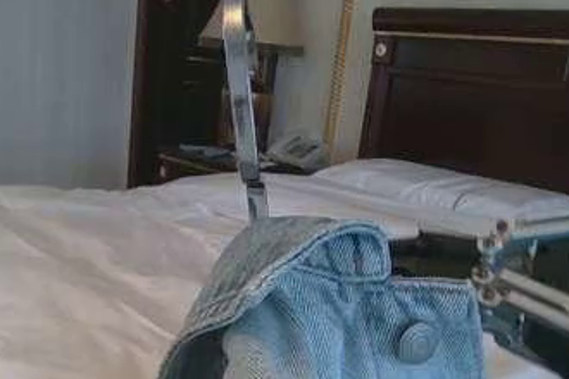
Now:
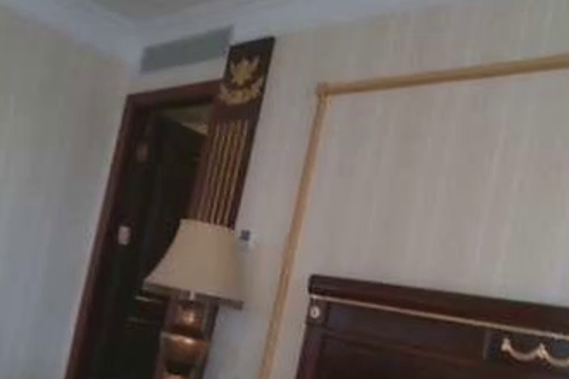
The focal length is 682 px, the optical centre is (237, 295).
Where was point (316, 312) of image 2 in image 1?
[382, 50]
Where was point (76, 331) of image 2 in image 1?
[134, 100]
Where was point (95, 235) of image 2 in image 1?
out of view
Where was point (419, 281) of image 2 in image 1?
[495, 2]
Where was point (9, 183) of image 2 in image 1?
out of view
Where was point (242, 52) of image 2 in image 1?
out of view
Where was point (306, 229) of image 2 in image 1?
out of view
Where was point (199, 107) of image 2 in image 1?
out of view
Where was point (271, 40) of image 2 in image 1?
out of view
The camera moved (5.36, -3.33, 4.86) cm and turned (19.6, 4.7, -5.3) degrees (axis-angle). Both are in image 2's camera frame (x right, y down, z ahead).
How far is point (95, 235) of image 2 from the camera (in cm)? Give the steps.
In image 1: out of view, so can't triangulate
Estimated depth ~ 386.3 cm
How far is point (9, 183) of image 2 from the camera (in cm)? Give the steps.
In image 1: out of view, so can't triangulate
Estimated depth ~ 353.7 cm
